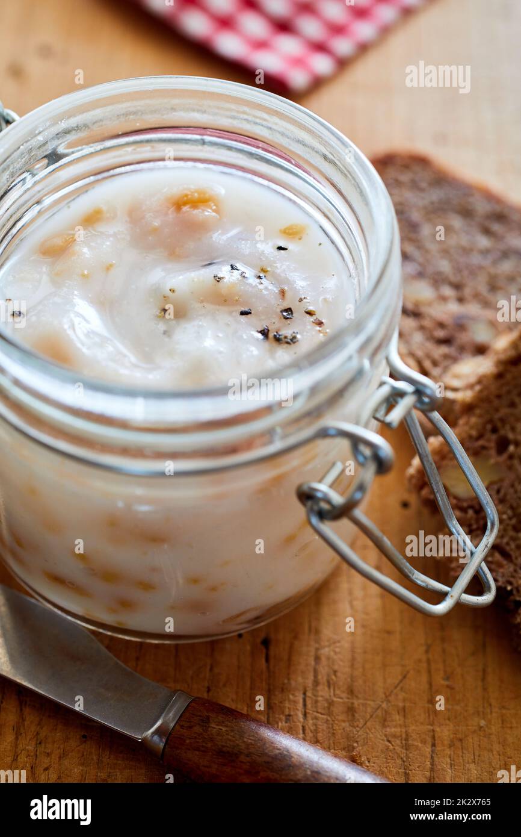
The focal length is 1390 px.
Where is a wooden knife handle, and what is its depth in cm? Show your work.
Pixel: (248, 751)
Opposite edges: (169, 736), (385, 779)
Span in the image = sqrt((385 - 169)**2 + (779 - 736)**2) = 220 px
Real span ~ 4.3 cm
Depth = focal length * real span / span in the image = 1390 * 4.3 / 220 = 27.2 cm
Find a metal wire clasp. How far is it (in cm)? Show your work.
Pixel: (379, 461)
Opposite edges: (394, 341), (440, 614)
Span in the image = sqrt((440 - 394)**2 + (614 - 341)**2) = 277 px
Real span ~ 5.2 cm
Depth = focal length * real span / span in the image = 1390 * 5.2 / 277 = 26.1 cm
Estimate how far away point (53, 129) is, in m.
0.284
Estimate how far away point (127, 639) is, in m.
0.301
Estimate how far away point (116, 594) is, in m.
0.277
